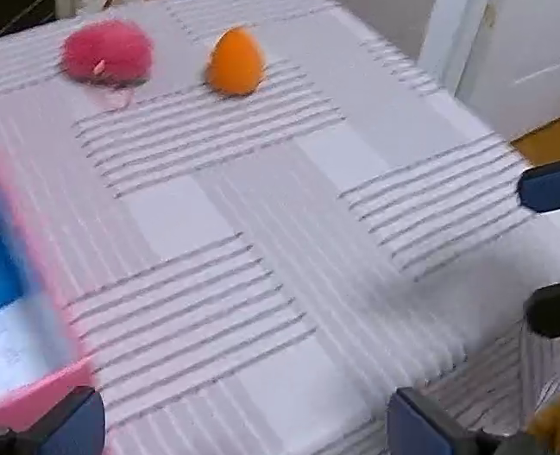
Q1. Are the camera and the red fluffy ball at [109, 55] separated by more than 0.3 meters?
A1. Yep

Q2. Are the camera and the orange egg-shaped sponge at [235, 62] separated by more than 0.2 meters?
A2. Yep

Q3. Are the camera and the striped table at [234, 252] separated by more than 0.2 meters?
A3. Yep

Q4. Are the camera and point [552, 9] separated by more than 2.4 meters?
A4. Nope

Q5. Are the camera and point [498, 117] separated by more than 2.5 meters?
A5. Nope

